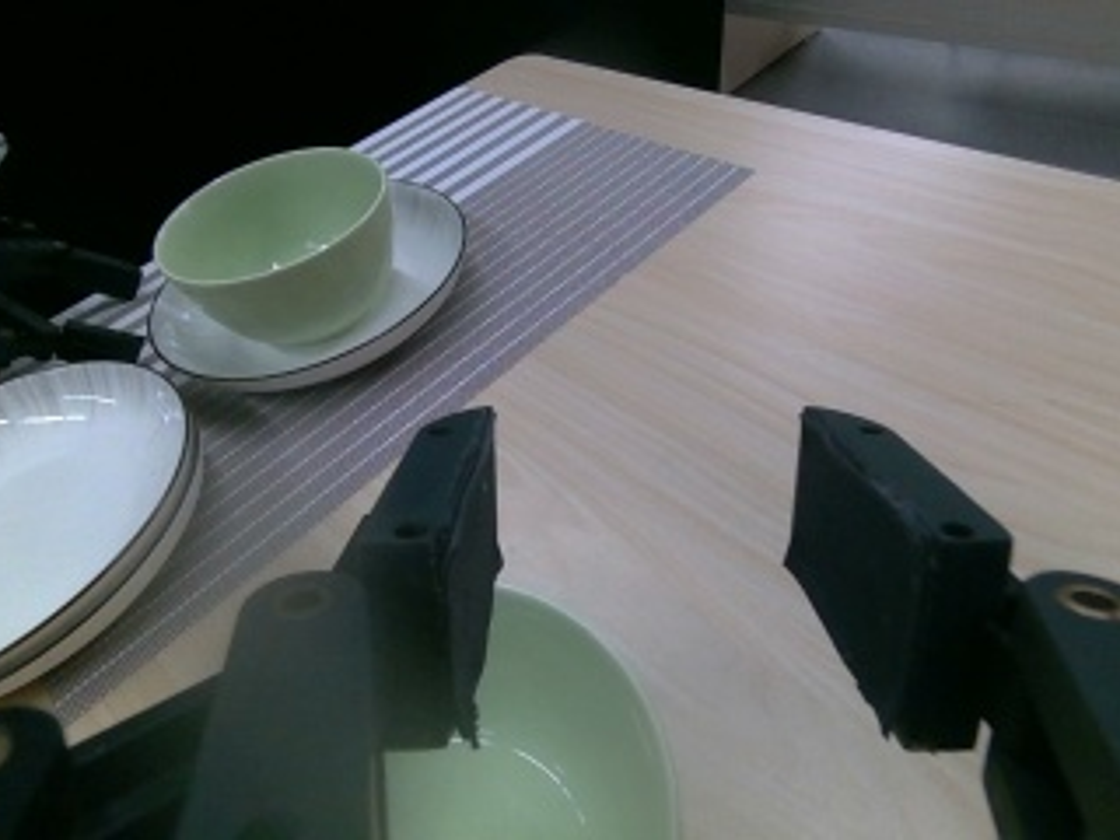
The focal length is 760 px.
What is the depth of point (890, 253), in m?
0.397
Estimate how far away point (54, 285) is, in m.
0.465
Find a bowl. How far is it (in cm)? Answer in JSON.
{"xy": [274, 243], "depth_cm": 44.5}
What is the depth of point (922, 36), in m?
1.492
